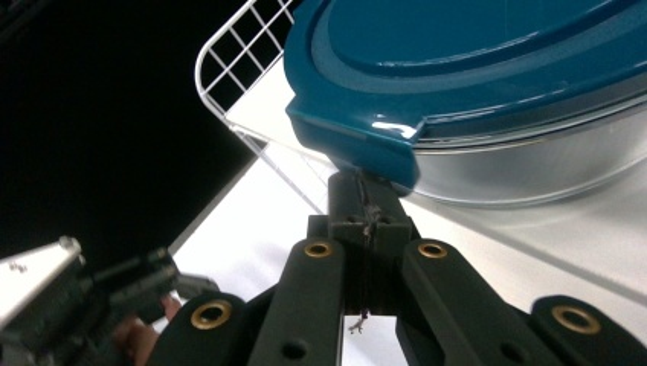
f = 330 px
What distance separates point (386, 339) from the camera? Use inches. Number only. 12.2
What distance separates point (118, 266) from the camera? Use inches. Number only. 10.3
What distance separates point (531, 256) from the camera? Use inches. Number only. 10.9
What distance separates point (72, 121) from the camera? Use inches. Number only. 21.3
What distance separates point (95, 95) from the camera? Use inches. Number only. 22.0
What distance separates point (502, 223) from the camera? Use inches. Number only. 11.9
